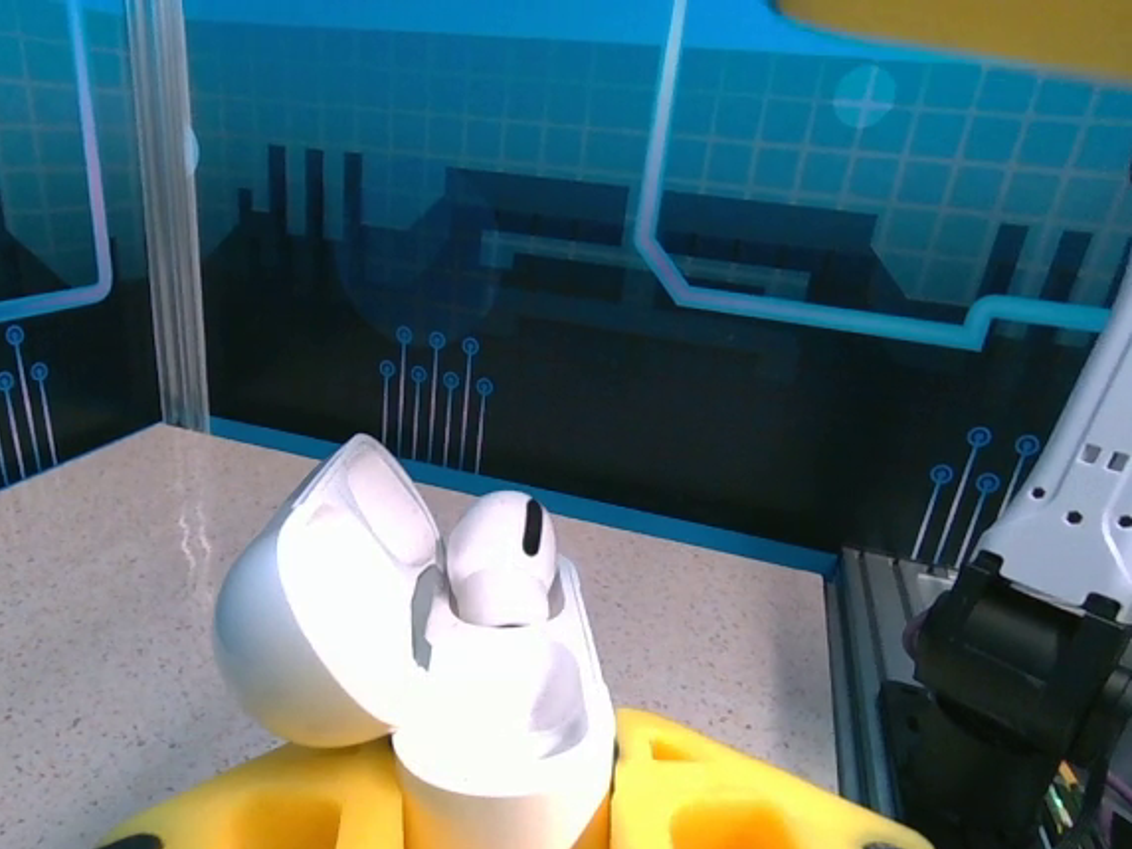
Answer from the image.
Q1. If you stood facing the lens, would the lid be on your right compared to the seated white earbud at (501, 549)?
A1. yes

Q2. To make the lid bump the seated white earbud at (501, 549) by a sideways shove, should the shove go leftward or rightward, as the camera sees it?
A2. rightward

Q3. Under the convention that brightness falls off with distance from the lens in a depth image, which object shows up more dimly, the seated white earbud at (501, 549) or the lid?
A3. the seated white earbud

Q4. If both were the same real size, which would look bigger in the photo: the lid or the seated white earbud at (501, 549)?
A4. the lid

